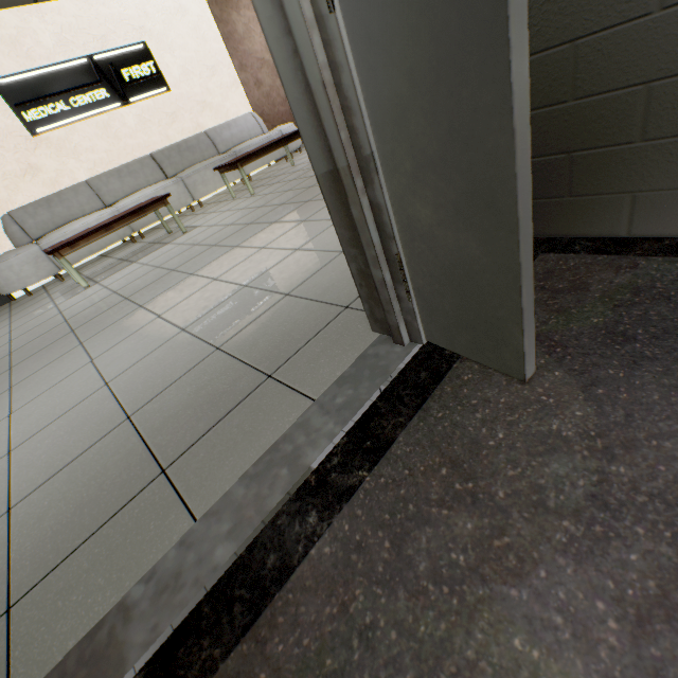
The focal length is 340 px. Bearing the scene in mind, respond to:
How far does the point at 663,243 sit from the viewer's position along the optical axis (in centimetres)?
121

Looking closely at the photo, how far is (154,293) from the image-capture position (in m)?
2.97

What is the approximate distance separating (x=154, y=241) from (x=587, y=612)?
606 centimetres

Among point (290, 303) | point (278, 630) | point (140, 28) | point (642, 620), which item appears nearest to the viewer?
point (642, 620)

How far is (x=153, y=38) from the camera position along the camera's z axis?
6.06m

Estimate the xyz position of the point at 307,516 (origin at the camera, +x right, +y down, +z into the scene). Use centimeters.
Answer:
(-8, 46, 87)

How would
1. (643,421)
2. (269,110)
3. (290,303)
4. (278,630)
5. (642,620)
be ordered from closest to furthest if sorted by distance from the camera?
1. (642,620)
2. (278,630)
3. (643,421)
4. (290,303)
5. (269,110)

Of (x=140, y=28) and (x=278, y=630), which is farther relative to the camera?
(x=140, y=28)

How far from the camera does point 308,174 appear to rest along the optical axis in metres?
5.11

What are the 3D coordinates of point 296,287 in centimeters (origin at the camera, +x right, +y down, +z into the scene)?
(-26, -31, 202)

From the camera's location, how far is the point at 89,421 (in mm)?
1639

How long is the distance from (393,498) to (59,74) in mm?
7831

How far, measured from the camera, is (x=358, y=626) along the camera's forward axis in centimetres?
66

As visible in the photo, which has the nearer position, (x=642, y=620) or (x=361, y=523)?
(x=642, y=620)

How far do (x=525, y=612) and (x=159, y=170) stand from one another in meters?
7.70

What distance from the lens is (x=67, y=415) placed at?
5.77 ft

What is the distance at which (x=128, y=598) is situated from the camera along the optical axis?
87 centimetres

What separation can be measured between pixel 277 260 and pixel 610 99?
1.97 metres

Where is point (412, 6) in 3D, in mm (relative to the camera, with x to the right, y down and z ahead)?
(131, -591, 603)

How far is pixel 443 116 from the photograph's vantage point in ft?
2.22

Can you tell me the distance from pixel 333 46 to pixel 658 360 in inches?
43.4

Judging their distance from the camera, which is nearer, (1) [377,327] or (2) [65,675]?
(2) [65,675]

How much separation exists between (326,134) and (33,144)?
6993 millimetres
